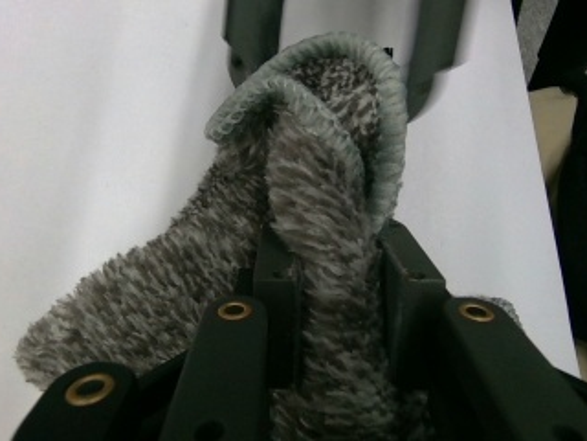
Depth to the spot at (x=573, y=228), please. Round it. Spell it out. Twenty-six centimetres
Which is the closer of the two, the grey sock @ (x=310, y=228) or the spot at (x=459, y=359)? The spot at (x=459, y=359)
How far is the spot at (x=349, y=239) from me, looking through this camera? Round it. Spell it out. Eight centimetres
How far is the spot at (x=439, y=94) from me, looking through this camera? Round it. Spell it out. Twenty-one centimetres
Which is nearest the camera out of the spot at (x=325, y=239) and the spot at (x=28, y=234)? The spot at (x=325, y=239)
